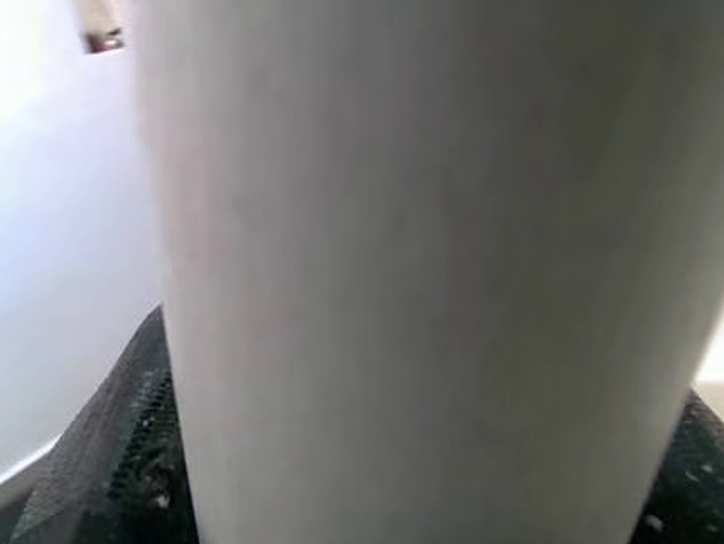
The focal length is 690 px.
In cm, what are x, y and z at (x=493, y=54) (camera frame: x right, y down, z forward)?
(0.8, -1.4, 4.3)

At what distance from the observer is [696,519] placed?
0.214 ft

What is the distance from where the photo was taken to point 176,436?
64mm

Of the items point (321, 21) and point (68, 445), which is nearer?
point (321, 21)

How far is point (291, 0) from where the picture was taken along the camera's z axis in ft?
0.142

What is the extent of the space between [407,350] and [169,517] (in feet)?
0.089

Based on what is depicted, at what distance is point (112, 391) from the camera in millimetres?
70

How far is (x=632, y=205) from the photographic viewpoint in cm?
5.0

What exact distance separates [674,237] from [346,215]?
24 millimetres

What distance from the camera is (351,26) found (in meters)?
0.043

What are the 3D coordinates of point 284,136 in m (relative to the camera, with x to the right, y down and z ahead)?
(-0.005, -0.009, 0.047)

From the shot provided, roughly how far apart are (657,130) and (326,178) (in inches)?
0.88

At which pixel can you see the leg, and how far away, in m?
[443,201], 0.048 m

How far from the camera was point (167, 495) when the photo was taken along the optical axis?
0.062 m

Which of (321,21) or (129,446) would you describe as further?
(129,446)

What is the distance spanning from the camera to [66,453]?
6.5 cm
